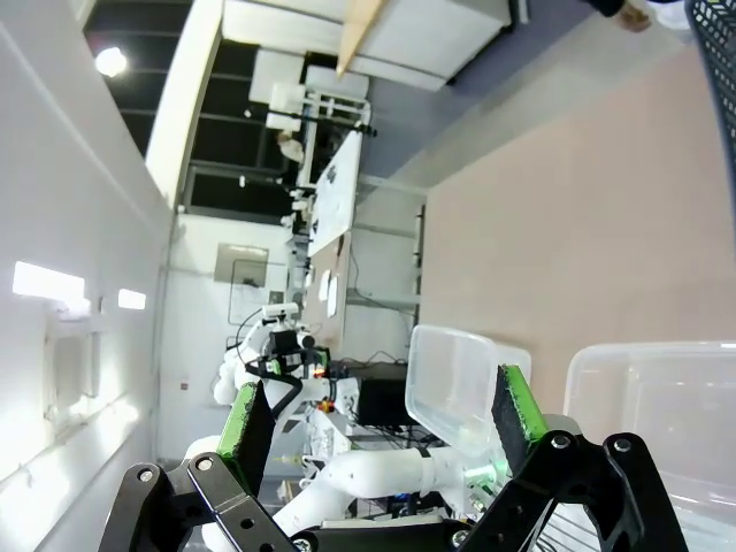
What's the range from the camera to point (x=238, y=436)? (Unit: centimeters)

11.8 cm.

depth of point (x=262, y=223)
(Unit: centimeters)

447.1 cm.

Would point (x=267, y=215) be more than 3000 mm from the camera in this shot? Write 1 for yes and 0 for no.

1

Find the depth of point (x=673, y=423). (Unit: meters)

0.399 m.

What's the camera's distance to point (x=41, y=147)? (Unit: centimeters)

154.7 cm.

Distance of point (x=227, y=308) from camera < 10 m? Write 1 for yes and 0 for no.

1

